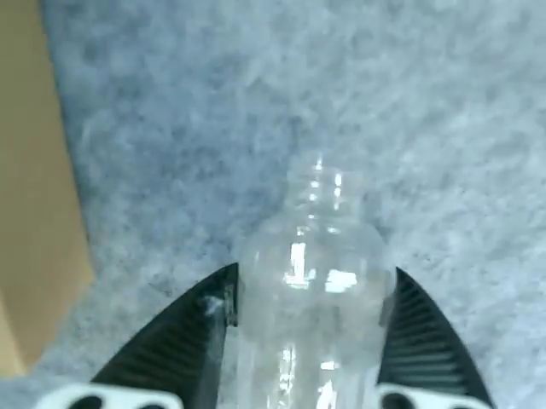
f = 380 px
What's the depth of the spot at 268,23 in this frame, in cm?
Around 9.8cm
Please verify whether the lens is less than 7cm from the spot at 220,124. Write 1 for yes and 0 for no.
0
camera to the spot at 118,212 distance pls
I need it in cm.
Around 12.0cm
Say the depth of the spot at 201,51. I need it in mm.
Around 101mm
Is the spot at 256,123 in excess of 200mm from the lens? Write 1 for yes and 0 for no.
0
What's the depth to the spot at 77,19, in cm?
Around 9.8cm
